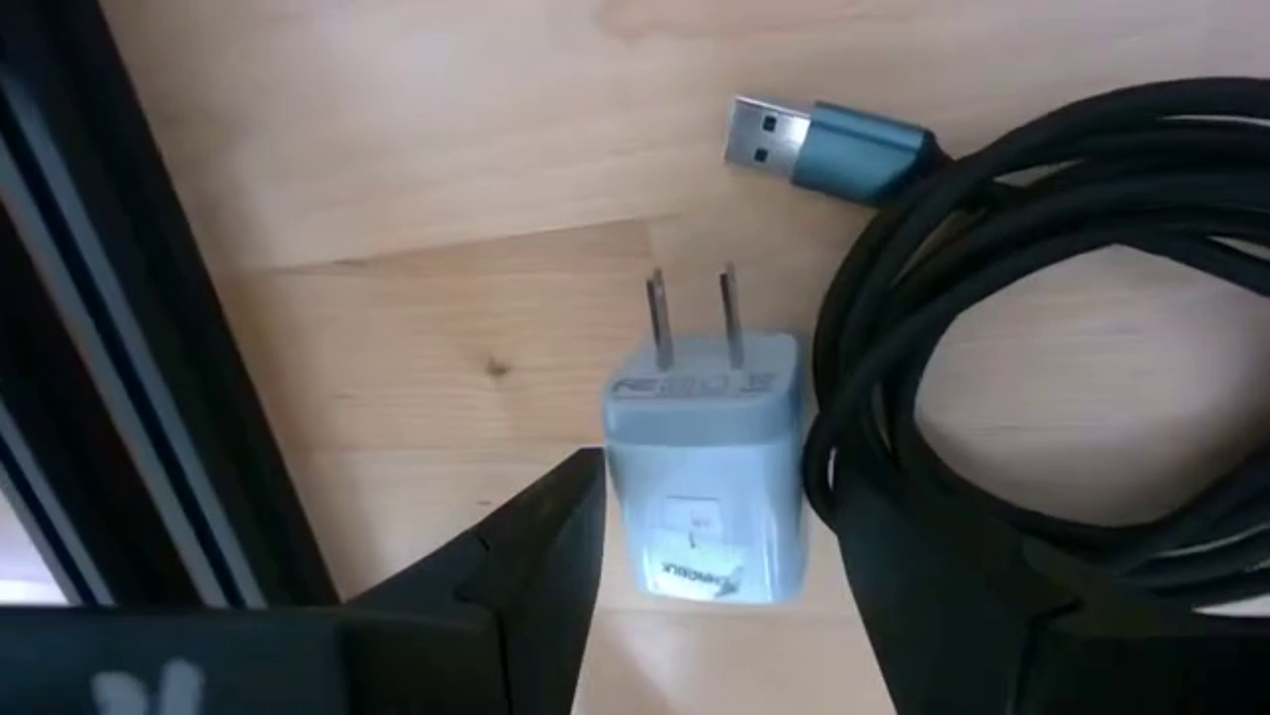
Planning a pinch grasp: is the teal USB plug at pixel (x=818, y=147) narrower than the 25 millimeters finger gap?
Yep.
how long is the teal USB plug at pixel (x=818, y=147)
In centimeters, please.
3.2 centimeters.
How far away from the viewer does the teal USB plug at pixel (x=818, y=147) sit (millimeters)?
102 millimeters.
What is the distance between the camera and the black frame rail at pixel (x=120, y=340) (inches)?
5.5 inches.
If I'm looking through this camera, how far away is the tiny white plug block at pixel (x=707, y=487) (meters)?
0.099 meters.
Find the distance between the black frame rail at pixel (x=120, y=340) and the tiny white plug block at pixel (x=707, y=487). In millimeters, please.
135 millimeters.
